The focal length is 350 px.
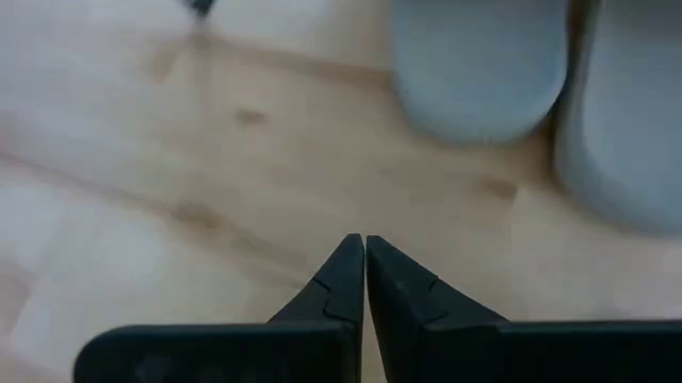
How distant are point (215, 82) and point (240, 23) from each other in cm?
4.6

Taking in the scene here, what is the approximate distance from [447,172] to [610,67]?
92 millimetres

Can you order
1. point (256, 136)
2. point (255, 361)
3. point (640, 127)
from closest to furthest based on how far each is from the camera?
point (255, 361)
point (640, 127)
point (256, 136)

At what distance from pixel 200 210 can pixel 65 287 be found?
9.2 centimetres

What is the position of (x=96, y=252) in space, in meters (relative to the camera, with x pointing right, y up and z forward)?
(-0.144, -0.037, 0.204)

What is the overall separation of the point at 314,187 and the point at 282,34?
0.351ft

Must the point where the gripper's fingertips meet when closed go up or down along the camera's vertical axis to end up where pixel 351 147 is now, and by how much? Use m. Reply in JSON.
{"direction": "up", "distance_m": 0.043}

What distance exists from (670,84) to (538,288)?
11.4cm

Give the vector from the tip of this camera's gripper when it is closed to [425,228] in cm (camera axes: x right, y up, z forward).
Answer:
(3.4, -0.1, 6.9)

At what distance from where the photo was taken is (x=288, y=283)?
0.182 metres

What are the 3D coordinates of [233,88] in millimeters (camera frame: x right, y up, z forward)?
(-66, 65, 219)

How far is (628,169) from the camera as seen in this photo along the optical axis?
155 millimetres

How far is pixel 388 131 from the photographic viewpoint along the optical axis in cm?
19.6

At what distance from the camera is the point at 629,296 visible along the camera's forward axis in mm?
157

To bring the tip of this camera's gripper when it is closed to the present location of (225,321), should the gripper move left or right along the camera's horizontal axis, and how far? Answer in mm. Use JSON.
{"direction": "left", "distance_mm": 70}

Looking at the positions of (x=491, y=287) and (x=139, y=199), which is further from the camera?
(x=139, y=199)

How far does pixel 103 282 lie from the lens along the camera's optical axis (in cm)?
19.8

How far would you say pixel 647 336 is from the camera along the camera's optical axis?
35mm

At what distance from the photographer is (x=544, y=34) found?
0.175 m

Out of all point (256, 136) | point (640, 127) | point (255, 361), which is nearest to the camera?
point (255, 361)

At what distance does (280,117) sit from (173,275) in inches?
4.29

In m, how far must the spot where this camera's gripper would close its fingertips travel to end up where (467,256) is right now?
0.083

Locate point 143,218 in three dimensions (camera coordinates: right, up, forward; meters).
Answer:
(-0.116, -0.016, 0.205)

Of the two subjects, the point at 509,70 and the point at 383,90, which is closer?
the point at 509,70

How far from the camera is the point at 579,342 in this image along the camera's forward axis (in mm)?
35

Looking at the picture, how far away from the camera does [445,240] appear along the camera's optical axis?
17.5cm
